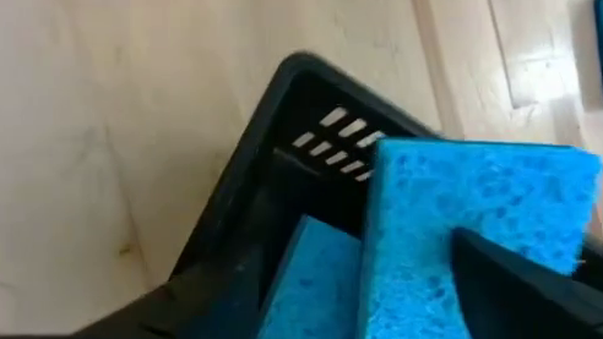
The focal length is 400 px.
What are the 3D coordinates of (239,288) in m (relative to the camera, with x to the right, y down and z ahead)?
(-0.013, 0.026, 0.085)

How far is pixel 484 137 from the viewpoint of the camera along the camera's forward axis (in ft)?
0.646

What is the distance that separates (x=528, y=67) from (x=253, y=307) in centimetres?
19.3

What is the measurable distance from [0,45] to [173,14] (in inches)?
2.25

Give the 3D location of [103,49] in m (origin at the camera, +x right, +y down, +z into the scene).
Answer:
(-0.071, -0.043, 0.150)

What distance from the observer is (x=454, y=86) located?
0.193m

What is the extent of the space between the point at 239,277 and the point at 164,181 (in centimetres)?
8.1

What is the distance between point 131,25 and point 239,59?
0.040 meters

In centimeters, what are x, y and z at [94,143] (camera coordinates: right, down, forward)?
(-7.4, -0.9, 14.8)

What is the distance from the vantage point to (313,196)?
16.5 cm

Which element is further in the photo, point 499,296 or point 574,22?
point 574,22

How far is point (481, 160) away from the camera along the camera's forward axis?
0.094 meters

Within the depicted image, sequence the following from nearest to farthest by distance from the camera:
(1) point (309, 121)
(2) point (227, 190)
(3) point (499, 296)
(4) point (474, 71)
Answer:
(3) point (499, 296)
(2) point (227, 190)
(1) point (309, 121)
(4) point (474, 71)

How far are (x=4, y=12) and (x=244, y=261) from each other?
0.410 feet

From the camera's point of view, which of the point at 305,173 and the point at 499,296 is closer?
the point at 499,296

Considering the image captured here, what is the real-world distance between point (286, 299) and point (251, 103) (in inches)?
3.17

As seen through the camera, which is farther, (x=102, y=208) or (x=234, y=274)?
(x=102, y=208)

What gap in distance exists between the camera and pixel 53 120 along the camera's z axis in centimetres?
14.5

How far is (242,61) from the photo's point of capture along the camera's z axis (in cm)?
16.4

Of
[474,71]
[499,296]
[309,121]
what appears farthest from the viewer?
[474,71]

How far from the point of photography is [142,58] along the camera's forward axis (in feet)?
0.504

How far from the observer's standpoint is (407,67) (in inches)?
7.31

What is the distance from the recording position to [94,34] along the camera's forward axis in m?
0.149
